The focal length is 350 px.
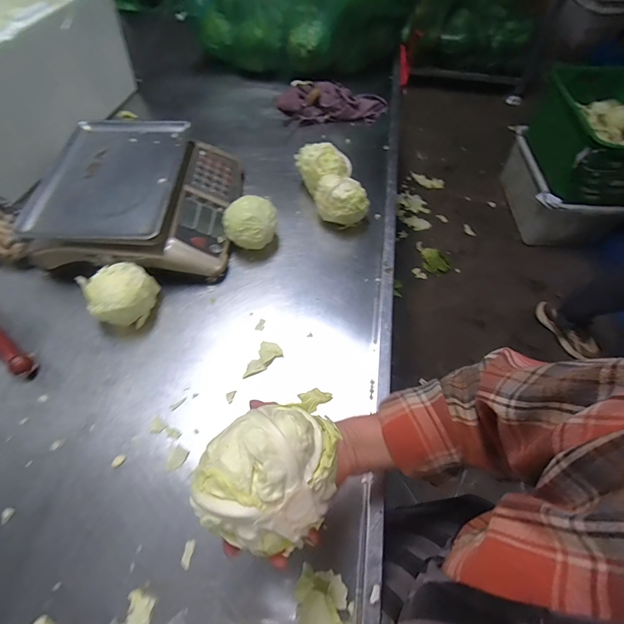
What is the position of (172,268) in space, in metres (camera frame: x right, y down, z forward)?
(-0.251, -0.077, 0.634)

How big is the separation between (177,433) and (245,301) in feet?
0.813

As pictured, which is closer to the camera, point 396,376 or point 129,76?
point 129,76

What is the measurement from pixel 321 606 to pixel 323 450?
0.288 m

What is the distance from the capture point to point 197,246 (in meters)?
0.649

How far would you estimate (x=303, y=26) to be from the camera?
2.982 feet

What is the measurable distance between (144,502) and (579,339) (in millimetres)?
1631

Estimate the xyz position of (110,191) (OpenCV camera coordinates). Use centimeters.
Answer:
(-37.2, -22.2, 65.2)

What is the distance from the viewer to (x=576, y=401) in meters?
0.253

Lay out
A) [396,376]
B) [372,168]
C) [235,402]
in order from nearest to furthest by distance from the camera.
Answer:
[235,402], [372,168], [396,376]

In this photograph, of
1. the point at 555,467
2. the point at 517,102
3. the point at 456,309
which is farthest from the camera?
the point at 517,102

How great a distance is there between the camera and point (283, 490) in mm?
239

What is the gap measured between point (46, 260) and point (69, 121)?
39.8cm

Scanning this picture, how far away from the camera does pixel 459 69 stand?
214.4 cm

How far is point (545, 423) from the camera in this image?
0.275m

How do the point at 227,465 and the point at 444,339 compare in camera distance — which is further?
the point at 444,339

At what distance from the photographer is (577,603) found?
0.175 meters

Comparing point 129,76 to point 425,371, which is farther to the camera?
point 425,371

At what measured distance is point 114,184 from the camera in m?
0.664

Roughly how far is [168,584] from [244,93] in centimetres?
112.7

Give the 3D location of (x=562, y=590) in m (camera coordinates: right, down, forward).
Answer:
(0.130, 0.145, 0.184)

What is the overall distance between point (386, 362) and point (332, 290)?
7.22 inches

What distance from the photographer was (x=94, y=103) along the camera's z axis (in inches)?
34.64
